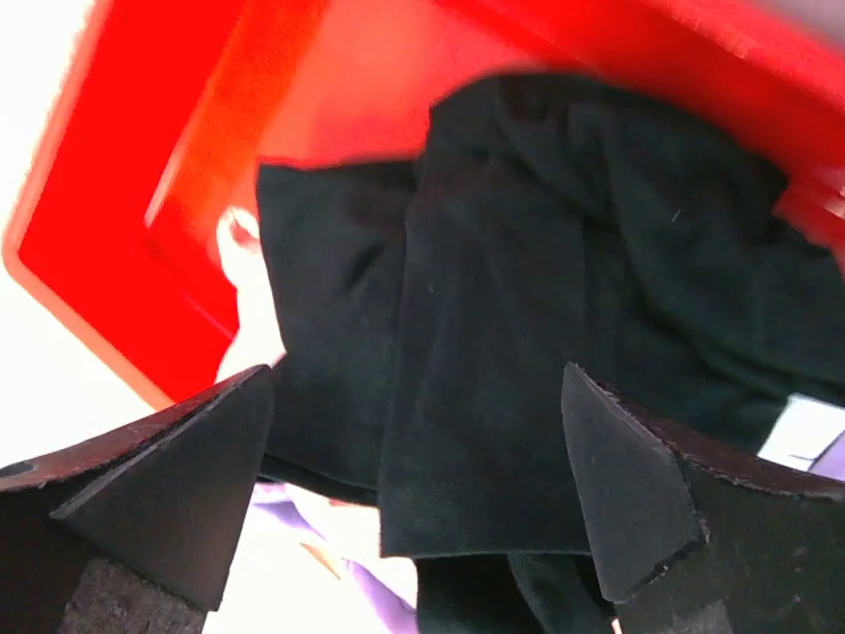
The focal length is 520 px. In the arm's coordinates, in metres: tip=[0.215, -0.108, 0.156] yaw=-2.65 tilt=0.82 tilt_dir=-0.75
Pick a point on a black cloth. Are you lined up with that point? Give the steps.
Black cloth: at (573, 221)
Spot straight below the gripper: (448, 358)
Error right in the image ≈ 0.037 m
Error up in the image ≈ 0.048 m
Image right, in the arm's axes = (cos(yaw), sin(yaw)) = (cos(-2.65), sin(-2.65)) = (-0.882, -0.472)
Image up, in the arm's axes = (-sin(yaw), cos(yaw)) = (0.472, -0.882)
Move = error right · image right + error up · image up = 0.037 · (-0.882, -0.472) + 0.048 · (0.472, -0.882) = (-0.010, -0.060) m
Goal = tip + move = (0.215, -0.108) + (-0.010, -0.060) = (0.205, -0.168) m
Distance to move = √((-0.010)² + (-0.060)²) = 0.061 m
Lined up (within 0.02 m)? 0.061 ≥ 0.02, so no
